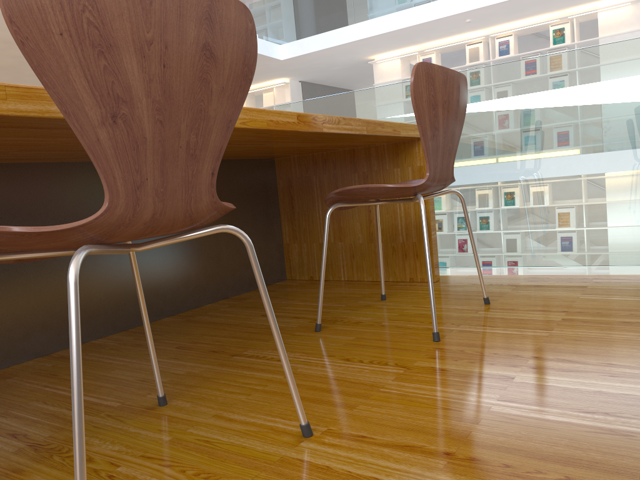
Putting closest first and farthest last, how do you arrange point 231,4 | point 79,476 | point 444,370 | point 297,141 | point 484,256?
point 79,476, point 231,4, point 444,370, point 297,141, point 484,256

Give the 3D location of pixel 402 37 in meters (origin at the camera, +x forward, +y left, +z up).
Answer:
(7.60, -1.13, 2.77)

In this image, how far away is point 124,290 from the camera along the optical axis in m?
1.83

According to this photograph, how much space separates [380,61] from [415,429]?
8.31 metres

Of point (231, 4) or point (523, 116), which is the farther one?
point (523, 116)

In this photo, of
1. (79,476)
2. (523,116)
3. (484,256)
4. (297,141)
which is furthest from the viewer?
(484,256)

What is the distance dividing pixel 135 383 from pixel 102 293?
58 centimetres

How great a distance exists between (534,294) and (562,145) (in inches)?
22.8

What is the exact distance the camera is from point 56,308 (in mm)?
1636

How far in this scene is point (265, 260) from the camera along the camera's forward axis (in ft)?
7.98

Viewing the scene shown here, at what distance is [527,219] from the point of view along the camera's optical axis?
2077 mm

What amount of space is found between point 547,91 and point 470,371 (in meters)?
1.27

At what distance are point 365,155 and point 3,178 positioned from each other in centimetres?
129

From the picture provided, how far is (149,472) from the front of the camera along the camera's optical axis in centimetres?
85

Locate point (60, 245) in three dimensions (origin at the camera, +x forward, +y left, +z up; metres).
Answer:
(0.67, 0.31, -0.01)

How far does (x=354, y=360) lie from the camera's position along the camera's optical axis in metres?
1.29

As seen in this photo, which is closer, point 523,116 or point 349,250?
point 523,116

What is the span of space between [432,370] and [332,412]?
10.8 inches

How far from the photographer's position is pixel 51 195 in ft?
5.35

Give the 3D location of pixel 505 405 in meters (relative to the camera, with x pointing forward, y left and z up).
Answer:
(0.97, -0.32, -0.29)

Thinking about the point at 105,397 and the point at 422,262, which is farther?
the point at 422,262

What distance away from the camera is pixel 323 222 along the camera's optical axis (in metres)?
2.40

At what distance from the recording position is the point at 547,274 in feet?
21.8
